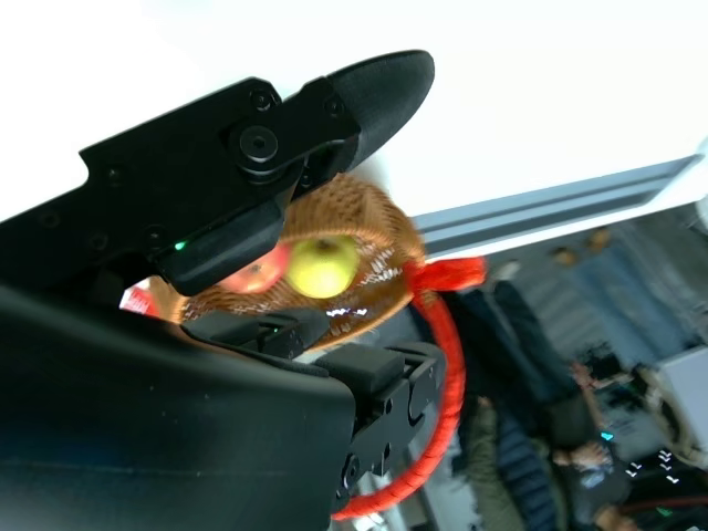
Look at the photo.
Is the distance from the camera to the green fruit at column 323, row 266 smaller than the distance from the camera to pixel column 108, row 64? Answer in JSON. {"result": false}
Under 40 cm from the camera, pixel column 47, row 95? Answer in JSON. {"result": true}
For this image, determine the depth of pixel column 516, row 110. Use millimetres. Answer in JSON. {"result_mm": 347}
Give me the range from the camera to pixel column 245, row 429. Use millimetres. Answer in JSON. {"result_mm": 62}
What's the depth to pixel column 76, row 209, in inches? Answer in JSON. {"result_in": 2.6}
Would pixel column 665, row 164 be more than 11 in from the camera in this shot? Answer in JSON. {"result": true}
